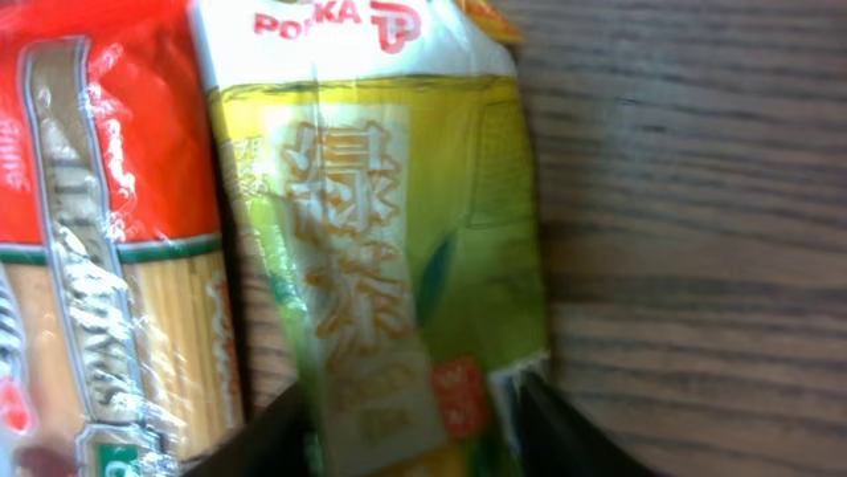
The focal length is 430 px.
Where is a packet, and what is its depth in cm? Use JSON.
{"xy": [365, 104], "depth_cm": 7.8}
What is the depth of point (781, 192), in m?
0.099
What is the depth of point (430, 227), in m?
0.083
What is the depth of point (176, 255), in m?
0.117
